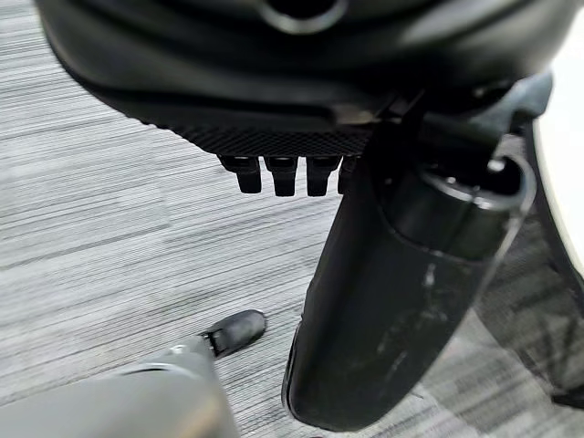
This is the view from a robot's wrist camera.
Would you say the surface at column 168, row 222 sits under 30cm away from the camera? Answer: no
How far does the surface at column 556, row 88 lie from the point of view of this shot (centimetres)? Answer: about 37.9cm
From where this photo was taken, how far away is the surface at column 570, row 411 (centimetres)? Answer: about 62.4cm
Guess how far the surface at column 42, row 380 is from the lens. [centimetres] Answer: about 48.7cm
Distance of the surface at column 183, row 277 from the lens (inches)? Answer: about 22.5in
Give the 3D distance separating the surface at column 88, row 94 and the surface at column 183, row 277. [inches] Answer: about 19.6in
